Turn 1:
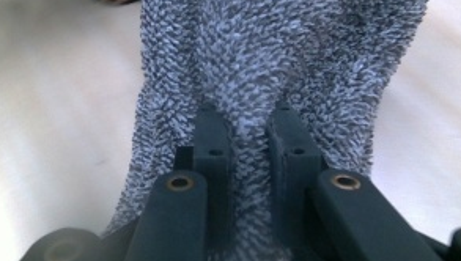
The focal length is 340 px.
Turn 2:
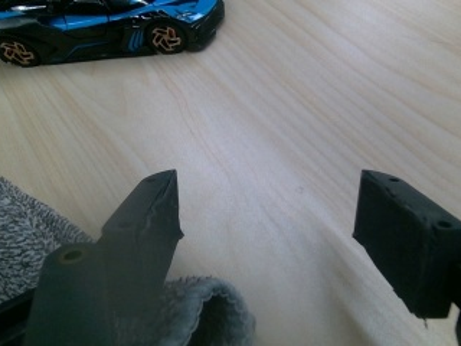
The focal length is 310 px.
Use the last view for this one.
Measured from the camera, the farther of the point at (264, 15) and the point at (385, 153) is the point at (264, 15).
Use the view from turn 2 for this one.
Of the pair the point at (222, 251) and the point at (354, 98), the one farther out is the point at (354, 98).
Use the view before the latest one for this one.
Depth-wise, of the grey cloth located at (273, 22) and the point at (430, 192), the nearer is the grey cloth located at (273, 22).
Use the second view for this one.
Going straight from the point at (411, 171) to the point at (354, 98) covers 47 mm.
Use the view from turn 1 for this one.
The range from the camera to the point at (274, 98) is 88 mm.
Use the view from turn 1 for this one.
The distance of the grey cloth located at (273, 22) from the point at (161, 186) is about 48 mm.
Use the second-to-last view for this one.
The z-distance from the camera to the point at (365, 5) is 85 mm.
